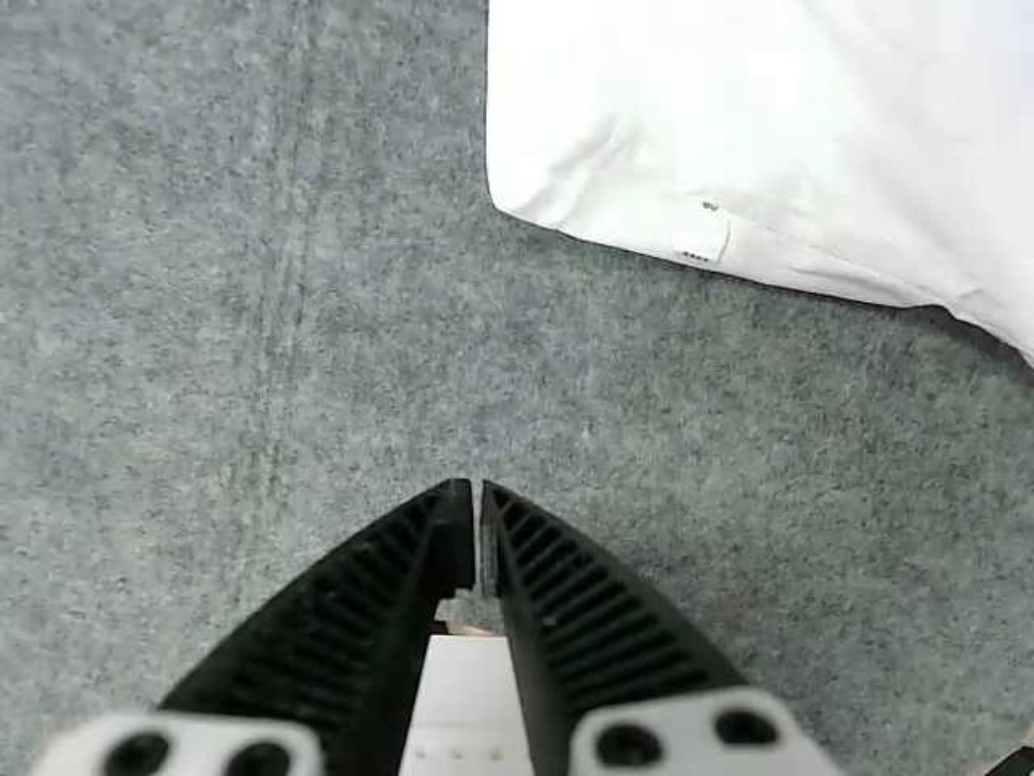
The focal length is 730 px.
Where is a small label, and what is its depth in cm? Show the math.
Pixel: (700, 246)
Edges: (701, 202), (701, 264)
Size in pixels = 264 - 202 = 62 px
Physical size ≈ 1.8 cm
Distance = focal length · physical size / size in pixels = 730 · 1.8 / 62 = 21.2 cm
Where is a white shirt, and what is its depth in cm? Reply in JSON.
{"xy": [777, 113], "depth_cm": 20.7}
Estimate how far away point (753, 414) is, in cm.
23.2
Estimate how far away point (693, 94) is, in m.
0.21
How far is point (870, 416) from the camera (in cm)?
23.2
